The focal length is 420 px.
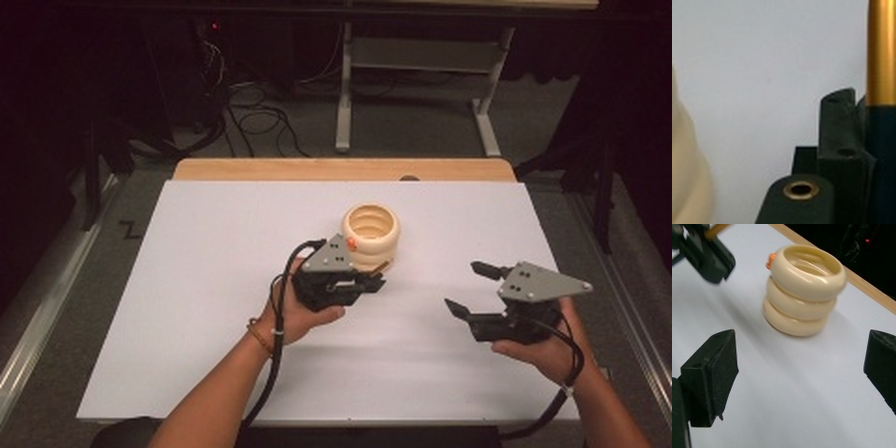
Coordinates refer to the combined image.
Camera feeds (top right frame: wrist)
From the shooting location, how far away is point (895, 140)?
8.1 centimetres

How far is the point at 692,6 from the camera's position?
363 mm

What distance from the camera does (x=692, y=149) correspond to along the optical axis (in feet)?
0.60

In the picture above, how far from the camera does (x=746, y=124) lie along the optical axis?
265 millimetres

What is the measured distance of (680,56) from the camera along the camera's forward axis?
317 mm

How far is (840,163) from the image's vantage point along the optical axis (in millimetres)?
75

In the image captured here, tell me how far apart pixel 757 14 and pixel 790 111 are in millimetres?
116

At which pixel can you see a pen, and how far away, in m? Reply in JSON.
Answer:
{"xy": [887, 37], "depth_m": 0.083}

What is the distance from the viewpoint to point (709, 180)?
0.719 ft

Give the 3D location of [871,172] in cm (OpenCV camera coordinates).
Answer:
(1.7, 1.2, 7.9)

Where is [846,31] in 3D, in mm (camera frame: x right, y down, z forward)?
(50, -63, 323)

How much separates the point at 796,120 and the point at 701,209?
0.290 feet

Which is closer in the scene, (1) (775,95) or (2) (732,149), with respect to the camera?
(2) (732,149)

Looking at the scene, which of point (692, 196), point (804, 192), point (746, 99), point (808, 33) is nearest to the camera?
point (804, 192)

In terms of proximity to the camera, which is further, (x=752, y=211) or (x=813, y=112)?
(x=813, y=112)

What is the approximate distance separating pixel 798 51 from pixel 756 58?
0.104 ft

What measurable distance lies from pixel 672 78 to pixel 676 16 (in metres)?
0.20

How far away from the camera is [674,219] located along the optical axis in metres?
0.18
